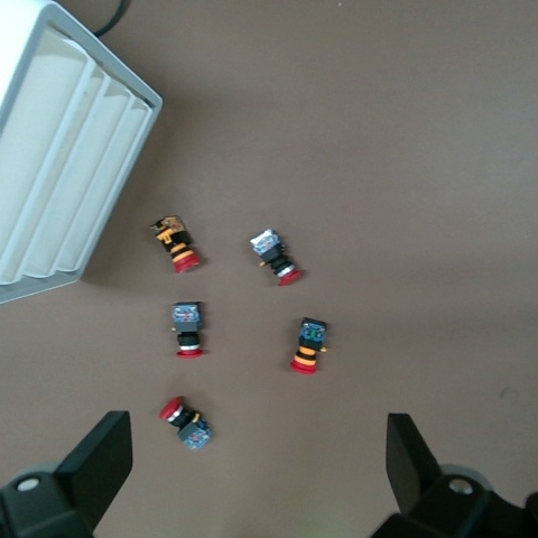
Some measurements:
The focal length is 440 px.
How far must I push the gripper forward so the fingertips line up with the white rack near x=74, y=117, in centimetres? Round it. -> Looks like 28 centimetres.
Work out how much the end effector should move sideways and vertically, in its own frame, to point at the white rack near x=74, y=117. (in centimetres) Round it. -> The gripper should go 20 centimetres to the left and 19 centimetres up.
